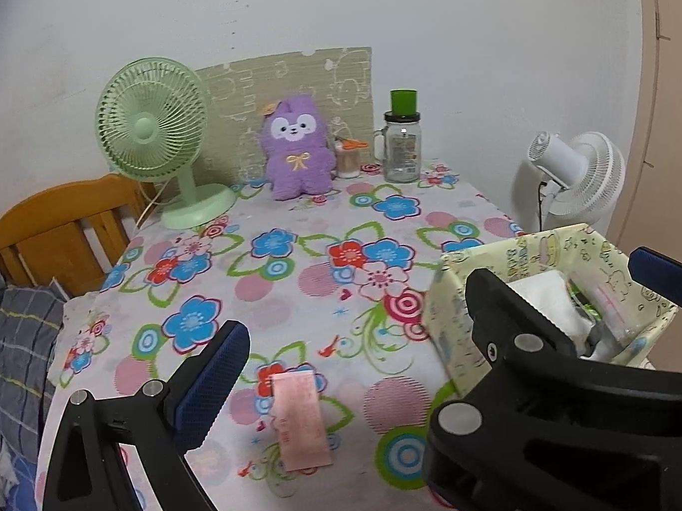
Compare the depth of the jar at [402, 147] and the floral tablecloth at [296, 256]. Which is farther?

jar

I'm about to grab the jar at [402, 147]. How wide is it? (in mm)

78

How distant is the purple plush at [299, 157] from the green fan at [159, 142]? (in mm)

264

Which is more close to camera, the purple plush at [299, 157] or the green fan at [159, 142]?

green fan

